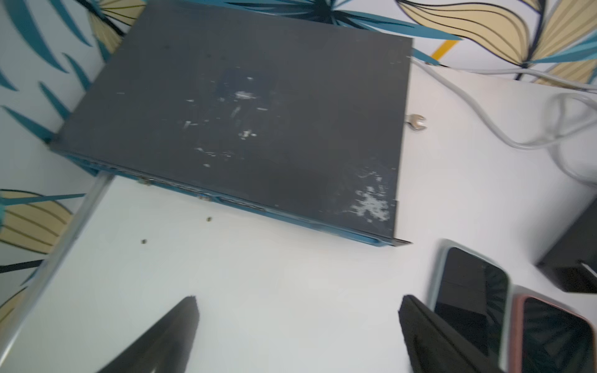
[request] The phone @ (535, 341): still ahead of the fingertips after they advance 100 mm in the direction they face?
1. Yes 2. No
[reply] 2.
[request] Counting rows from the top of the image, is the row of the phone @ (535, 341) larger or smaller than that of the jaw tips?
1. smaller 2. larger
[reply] 2.
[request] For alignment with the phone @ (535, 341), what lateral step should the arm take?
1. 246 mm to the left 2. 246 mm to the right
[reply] 2.
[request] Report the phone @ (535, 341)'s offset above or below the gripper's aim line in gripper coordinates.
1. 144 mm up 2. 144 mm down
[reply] 2.
